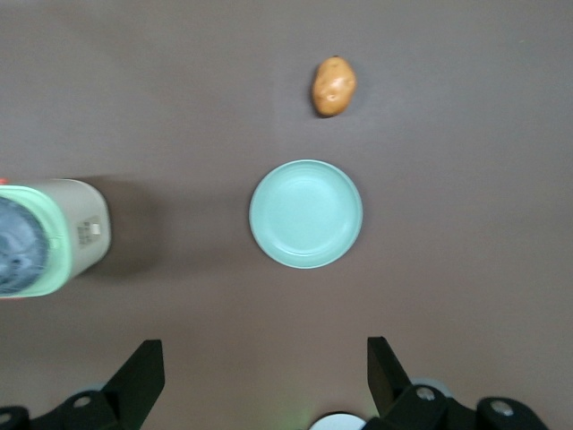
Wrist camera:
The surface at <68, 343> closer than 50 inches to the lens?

Yes

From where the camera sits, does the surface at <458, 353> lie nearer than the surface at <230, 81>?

No

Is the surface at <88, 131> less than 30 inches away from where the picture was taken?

Yes

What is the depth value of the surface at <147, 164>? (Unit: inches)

24.3 inches

